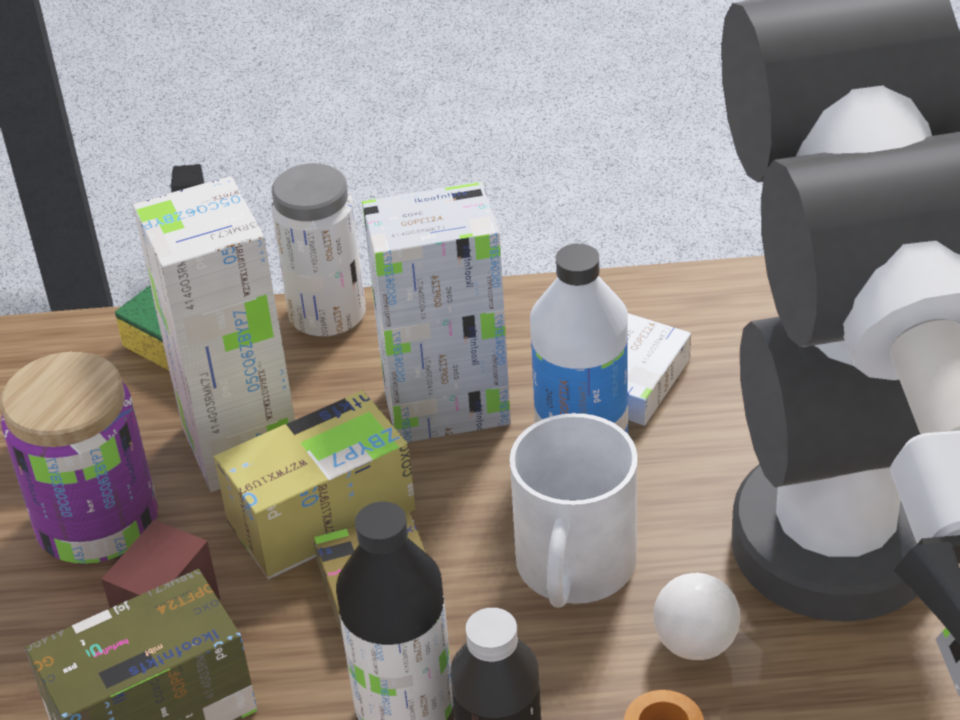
Comparing the mug at 574,532 and the spot at pixel 359,289, the smaller distance from the camera belongs to the mug at 574,532.
The front-to-back separation from the box at 215,317 back to the spot at pixel 341,146 is 1.95 m.
Of the spot at pixel 349,79 and the bottle at 580,342, the one nearer the lens is the bottle at 580,342.
